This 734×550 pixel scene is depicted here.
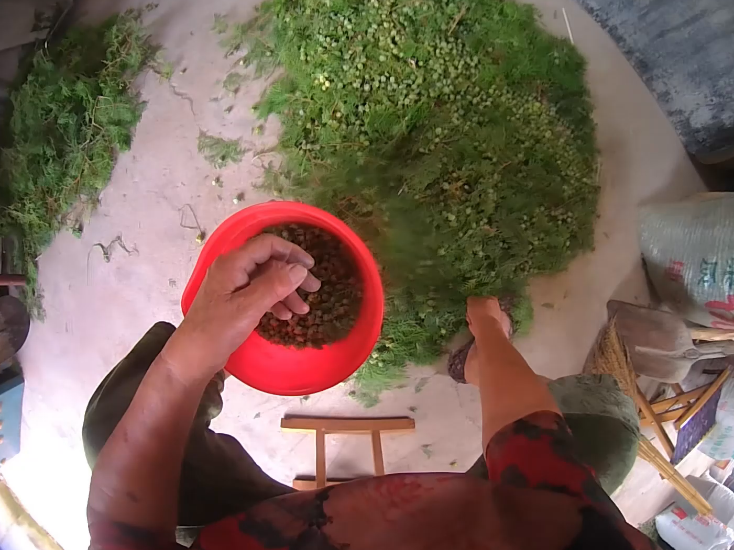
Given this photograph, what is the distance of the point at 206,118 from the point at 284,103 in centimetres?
19.7

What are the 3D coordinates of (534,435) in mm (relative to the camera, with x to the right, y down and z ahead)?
(159, 162, 257)

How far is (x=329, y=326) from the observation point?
577 mm

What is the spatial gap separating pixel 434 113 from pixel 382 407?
0.692 m

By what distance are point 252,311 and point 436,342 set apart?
55.3 centimetres

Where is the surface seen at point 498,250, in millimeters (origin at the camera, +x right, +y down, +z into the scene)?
(286, -52, 665)

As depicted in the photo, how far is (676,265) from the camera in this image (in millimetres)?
588

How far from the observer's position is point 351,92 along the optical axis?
0.605 metres

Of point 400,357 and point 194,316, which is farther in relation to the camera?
point 400,357

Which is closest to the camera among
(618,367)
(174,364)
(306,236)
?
(174,364)

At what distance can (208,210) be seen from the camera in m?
0.652

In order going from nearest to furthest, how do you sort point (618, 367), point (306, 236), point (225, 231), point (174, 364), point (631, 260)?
point (174, 364) → point (225, 231) → point (306, 236) → point (618, 367) → point (631, 260)

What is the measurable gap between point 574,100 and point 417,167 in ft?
1.753

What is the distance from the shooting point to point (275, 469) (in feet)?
2.485

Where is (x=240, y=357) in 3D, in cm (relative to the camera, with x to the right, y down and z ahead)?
(-22.2, 14.4, 51.9)

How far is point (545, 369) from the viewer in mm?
756

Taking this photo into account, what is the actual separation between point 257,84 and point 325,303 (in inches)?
20.82

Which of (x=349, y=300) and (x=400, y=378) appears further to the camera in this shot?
(x=400, y=378)

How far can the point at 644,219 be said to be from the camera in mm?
716

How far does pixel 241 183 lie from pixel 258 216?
0.284m

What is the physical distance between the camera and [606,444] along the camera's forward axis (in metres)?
0.251

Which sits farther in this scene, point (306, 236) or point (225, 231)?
point (306, 236)

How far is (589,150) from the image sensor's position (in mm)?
692
